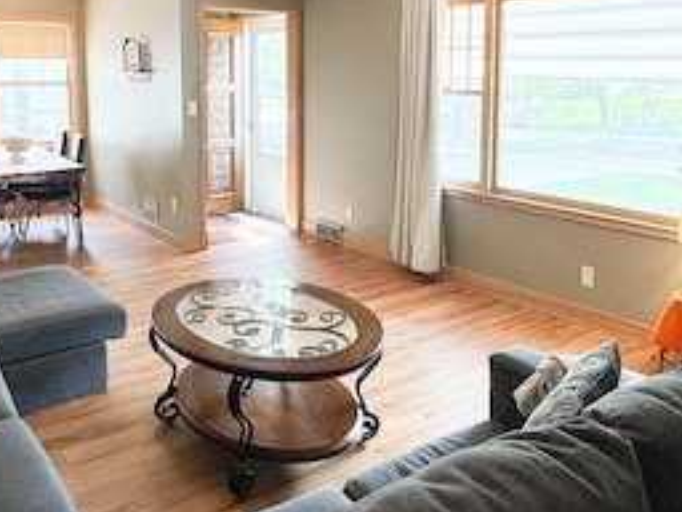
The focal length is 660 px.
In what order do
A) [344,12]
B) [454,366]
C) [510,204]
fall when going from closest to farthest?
[454,366]
[510,204]
[344,12]

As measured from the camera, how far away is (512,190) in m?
4.34

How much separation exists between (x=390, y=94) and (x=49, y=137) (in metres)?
3.93

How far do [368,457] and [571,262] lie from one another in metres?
1.97

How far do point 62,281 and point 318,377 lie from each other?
1495mm

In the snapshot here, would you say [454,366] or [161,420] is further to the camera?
[454,366]

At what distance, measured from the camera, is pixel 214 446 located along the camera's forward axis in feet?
9.06

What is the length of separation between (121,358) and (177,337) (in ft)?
3.55

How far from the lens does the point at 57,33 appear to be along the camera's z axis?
661 centimetres

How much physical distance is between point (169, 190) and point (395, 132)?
2.01 m

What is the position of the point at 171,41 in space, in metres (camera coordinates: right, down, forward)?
(-1.36, -1.75, 5.11)

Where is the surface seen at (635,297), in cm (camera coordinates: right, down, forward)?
(162, 19, 373)

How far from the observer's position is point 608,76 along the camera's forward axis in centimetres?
366

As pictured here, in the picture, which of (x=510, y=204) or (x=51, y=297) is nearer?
(x=51, y=297)

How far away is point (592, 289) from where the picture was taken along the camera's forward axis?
3.94 m

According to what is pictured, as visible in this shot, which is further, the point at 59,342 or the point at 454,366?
the point at 454,366

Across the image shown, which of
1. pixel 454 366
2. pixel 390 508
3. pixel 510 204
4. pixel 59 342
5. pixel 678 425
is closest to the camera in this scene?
pixel 390 508

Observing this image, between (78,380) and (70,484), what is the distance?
2.06 ft

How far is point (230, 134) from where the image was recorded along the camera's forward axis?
6797 mm

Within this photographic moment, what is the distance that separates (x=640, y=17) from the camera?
11.3ft

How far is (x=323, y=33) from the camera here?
5388 millimetres

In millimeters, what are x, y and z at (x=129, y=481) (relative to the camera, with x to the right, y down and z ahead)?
(-755, 765, 2555)

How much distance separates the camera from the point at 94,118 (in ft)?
22.2
